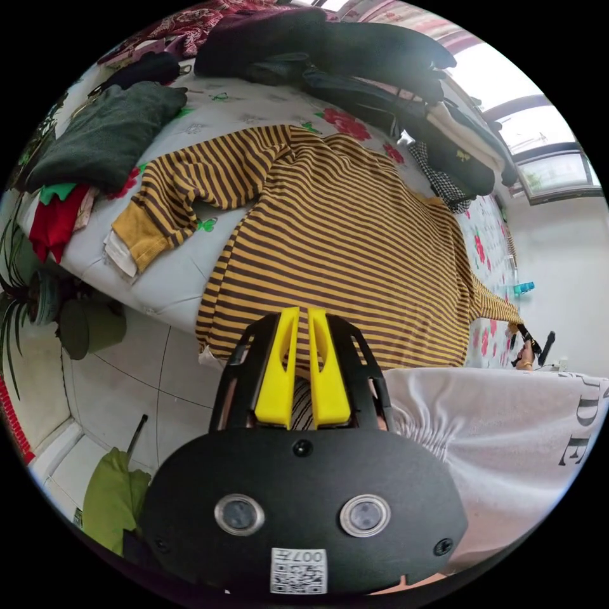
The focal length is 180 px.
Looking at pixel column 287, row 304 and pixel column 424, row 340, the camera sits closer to pixel column 287, row 304.
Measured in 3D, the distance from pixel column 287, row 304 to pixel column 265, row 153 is 21 centimetres.
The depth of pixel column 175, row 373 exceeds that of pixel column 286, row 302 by 58 centimetres.
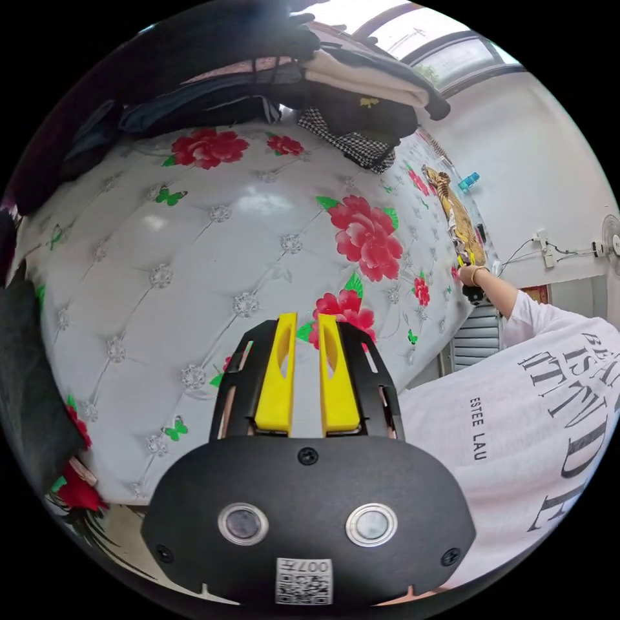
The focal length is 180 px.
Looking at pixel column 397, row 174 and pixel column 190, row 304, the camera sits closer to pixel column 190, row 304.
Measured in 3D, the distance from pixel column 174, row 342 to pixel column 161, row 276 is 8 centimetres.
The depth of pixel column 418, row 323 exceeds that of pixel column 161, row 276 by 18 centimetres.
